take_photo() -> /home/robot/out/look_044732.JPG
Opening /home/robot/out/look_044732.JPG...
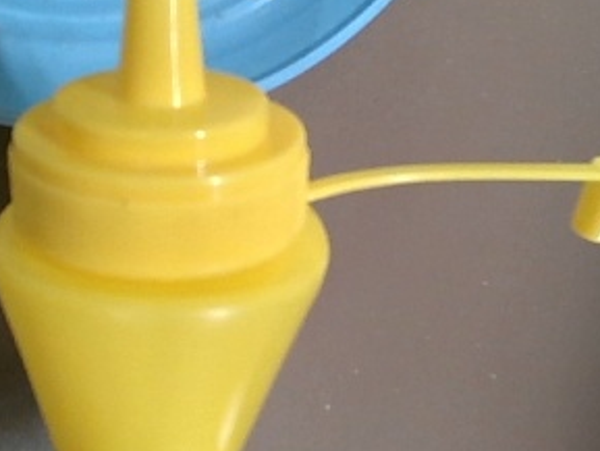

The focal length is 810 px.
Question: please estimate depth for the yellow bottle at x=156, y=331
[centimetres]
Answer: Approx. 8.9 cm

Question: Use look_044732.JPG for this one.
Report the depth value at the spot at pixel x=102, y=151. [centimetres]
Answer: Approx. 8.9 cm

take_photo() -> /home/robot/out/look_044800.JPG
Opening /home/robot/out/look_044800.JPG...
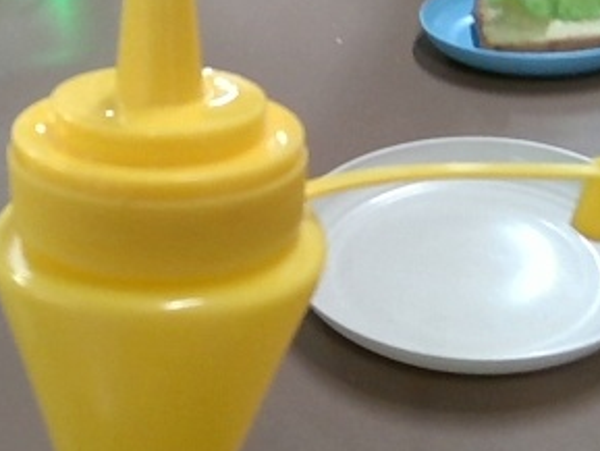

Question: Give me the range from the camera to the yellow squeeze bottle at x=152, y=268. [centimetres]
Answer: Approx. 9.3 cm

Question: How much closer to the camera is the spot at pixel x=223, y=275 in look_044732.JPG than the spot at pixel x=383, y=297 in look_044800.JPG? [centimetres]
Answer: 33.2 cm

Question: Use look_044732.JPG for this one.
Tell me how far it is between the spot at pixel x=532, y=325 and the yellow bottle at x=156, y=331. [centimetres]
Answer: Approx. 27.3 cm

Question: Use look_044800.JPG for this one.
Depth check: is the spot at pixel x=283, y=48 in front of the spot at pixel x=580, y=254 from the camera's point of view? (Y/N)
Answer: N

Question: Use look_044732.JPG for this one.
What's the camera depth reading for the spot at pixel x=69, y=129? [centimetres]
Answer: Approx. 9.0 cm

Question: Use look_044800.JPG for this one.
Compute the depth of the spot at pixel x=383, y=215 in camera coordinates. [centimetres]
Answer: Approx. 48.7 cm

